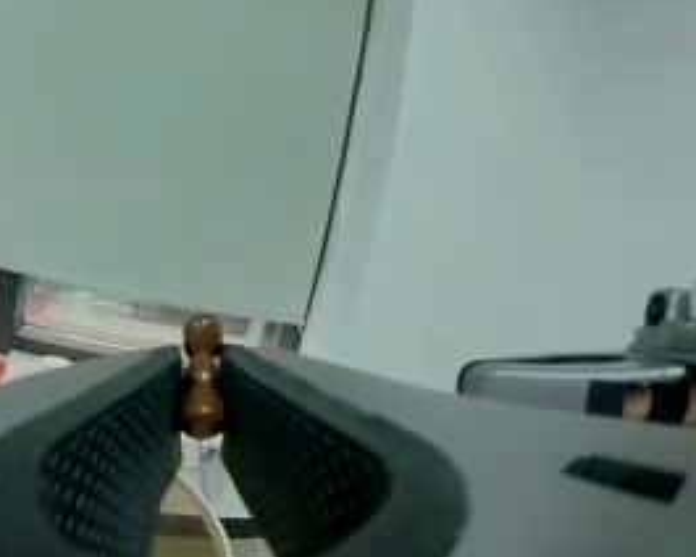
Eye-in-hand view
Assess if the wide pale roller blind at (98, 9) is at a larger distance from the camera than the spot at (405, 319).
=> no
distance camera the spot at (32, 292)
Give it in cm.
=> 104.1
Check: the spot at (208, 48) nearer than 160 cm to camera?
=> yes
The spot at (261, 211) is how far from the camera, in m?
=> 1.109
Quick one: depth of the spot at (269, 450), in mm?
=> 97
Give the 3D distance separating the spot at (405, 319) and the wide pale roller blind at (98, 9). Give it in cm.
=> 122.1
